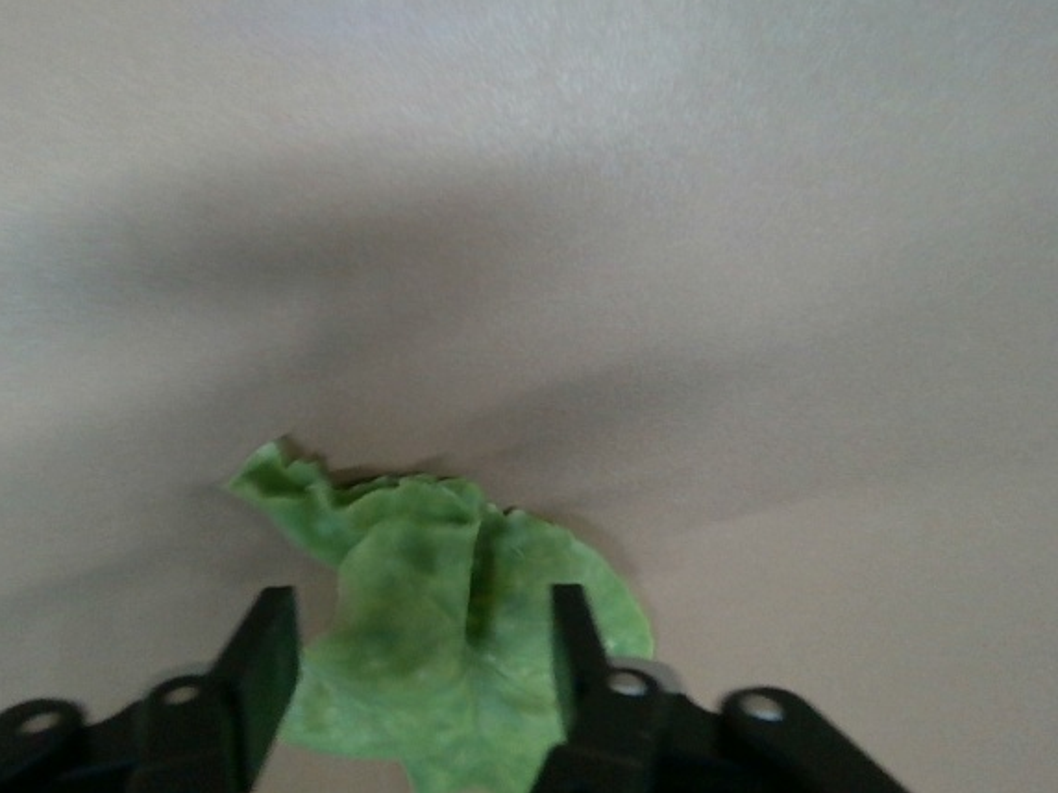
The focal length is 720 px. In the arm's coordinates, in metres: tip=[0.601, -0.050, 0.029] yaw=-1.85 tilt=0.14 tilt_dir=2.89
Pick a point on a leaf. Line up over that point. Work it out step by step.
Leaf: at (426, 675)
Spot straight below the gripper: (423, 614)
Offset right in the image ≈ 0.001 m
Offset up in the image ≈ -0.007 m
Image right, in the arm's axes = (cos(yaw), sin(yaw)) = (cos(-1.85), sin(-1.85)) = (-0.276, -0.961)
Image up, in the arm's axes = (-sin(yaw), cos(yaw)) = (0.961, -0.276)
Move = offset right * image right + offset up * image up = 0.001 * (-0.276, -0.961) + (-0.007) * (0.961, -0.276) = (-0.007, 0.001) m
Target = tip + move = (0.601, -0.050) + (-0.007, 0.001) = (0.594, -0.049) m
Length of the move = sqrt((-0.007)^2 + 0.001^2) = 0.007 m
Lined up already (within 0.02 m)? 0.007 < 0.02, so yes
